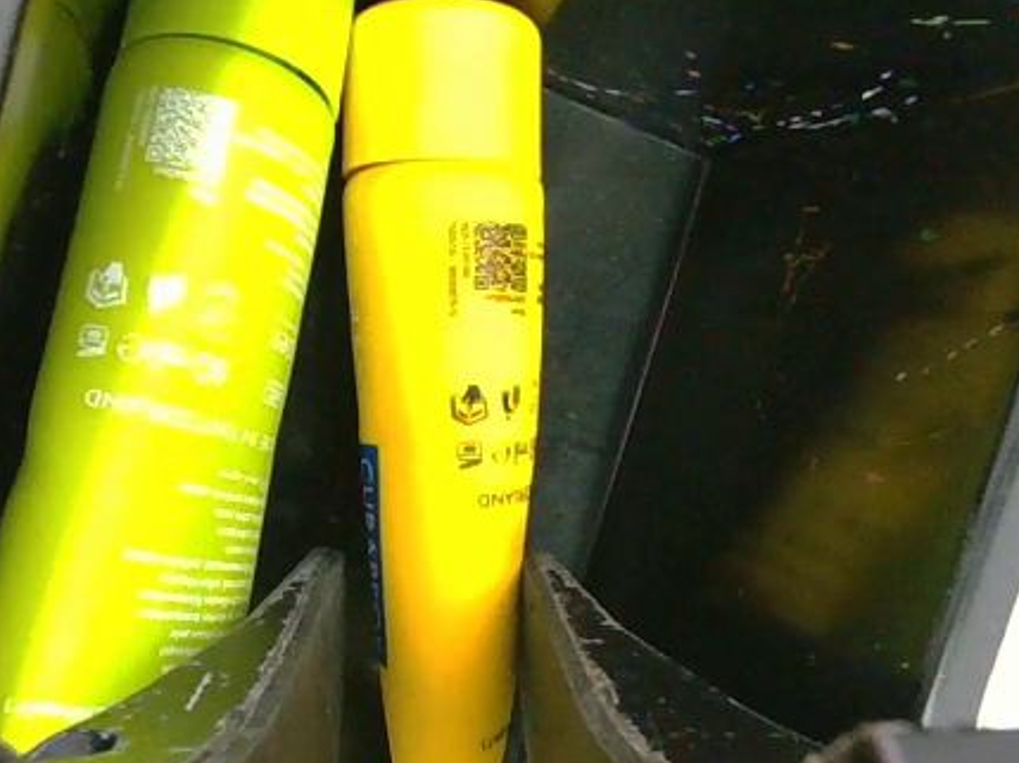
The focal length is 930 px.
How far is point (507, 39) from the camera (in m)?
0.12
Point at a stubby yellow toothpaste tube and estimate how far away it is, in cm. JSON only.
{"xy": [442, 91], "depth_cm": 11.7}
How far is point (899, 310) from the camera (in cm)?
11.7
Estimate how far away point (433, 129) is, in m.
0.12
